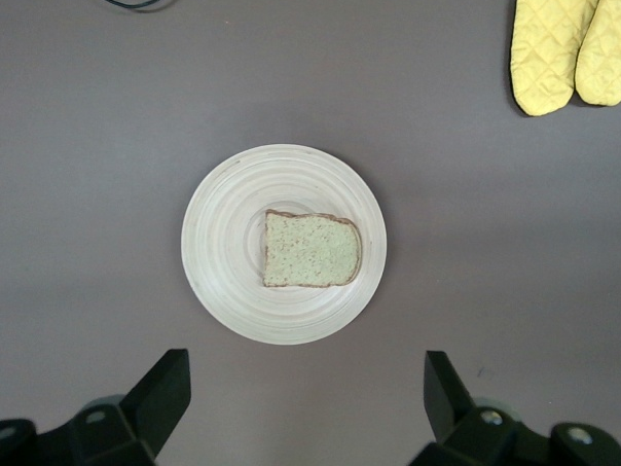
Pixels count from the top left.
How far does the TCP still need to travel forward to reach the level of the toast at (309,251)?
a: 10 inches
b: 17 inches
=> b
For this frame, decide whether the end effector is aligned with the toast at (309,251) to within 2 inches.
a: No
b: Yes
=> b
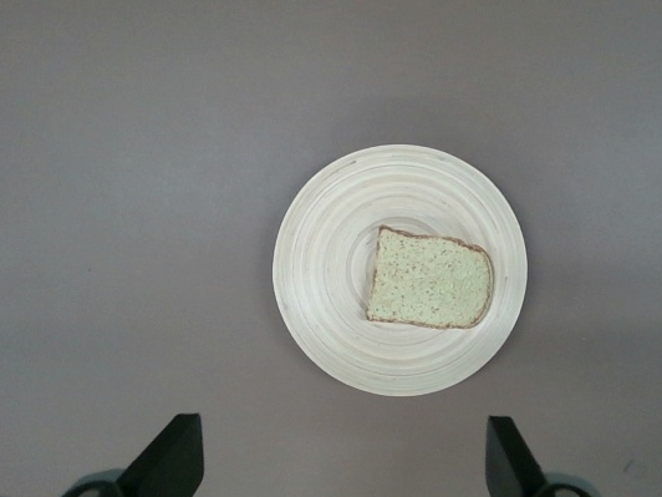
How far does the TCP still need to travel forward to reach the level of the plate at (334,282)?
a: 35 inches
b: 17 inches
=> b
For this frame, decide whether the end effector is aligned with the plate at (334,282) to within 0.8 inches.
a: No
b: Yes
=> a
